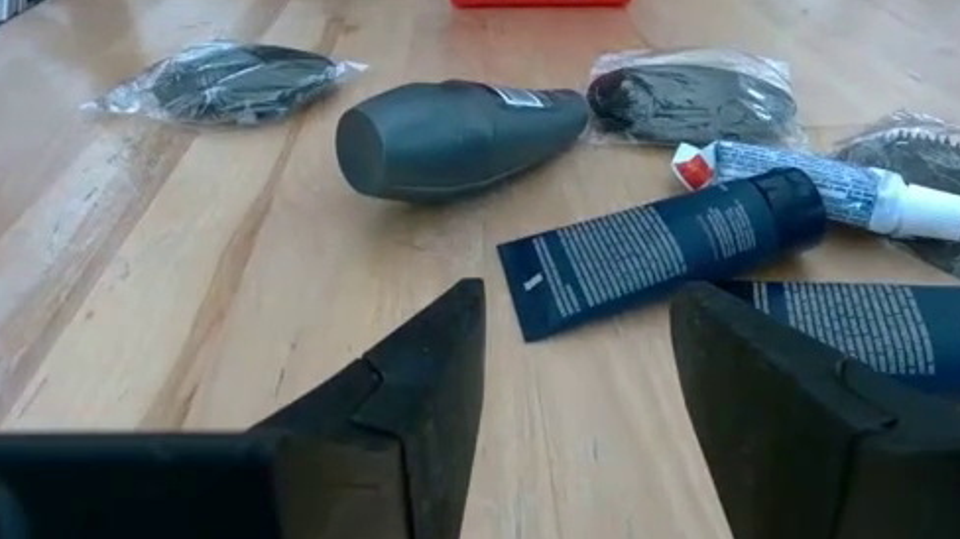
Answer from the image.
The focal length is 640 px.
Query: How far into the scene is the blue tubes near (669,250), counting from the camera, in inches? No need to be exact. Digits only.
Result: 8
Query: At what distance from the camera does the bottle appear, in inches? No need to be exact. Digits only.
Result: 9
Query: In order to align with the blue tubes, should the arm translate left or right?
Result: right
